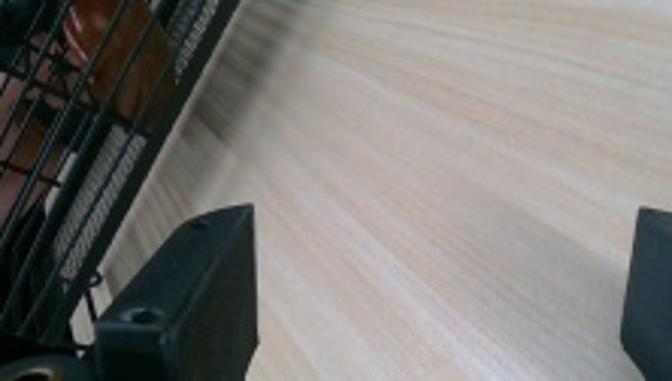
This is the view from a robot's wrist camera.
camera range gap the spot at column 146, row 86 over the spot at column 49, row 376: 19.2 cm
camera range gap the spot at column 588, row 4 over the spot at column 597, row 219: 2.3 cm
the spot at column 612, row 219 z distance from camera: 12.9 cm
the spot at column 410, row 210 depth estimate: 17.9 cm
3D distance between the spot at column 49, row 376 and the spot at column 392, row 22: 17.5 cm
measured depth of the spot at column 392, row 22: 21.9 cm
